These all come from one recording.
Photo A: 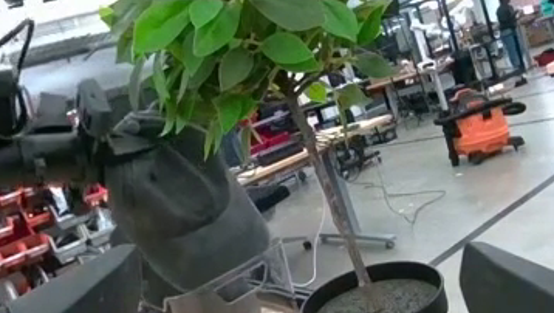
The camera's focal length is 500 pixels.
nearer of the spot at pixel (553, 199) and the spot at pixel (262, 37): spot at pixel (262, 37)
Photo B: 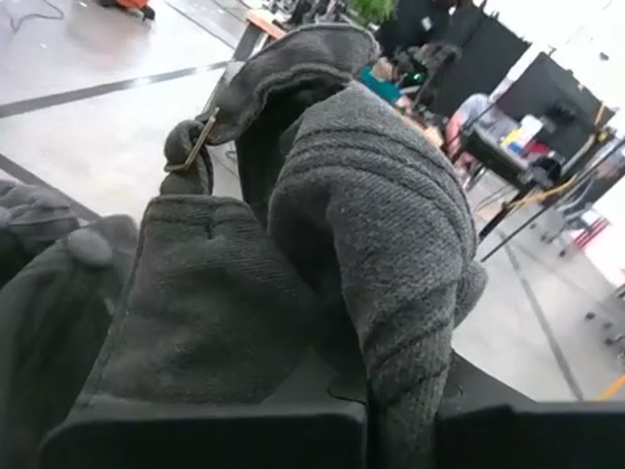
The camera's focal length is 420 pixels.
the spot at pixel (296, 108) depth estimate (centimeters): 15.4
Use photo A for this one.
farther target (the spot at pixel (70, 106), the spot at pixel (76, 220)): spot at pixel (76, 220)
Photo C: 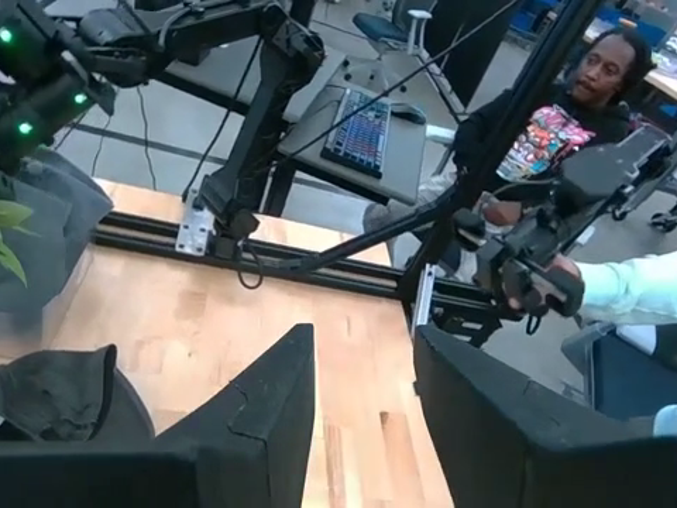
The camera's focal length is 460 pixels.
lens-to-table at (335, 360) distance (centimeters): 74.7
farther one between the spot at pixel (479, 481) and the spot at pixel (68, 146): spot at pixel (68, 146)
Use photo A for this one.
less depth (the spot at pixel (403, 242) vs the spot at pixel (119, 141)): spot at pixel (119, 141)
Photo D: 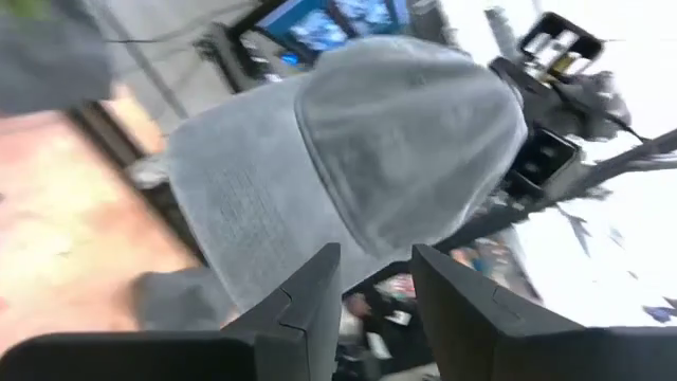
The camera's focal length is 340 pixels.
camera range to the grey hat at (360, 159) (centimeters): 17.9
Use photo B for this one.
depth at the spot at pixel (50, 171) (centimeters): 180.5
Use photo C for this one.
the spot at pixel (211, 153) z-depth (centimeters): 253.6
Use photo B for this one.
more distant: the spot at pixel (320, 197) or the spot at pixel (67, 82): spot at pixel (67, 82)
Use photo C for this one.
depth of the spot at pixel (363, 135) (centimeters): 121.8
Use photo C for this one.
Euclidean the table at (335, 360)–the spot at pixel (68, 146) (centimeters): 206.9
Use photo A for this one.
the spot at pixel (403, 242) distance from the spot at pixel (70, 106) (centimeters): 298.4
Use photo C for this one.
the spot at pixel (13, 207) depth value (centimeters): 27.7
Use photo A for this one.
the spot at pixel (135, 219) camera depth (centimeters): 59.4
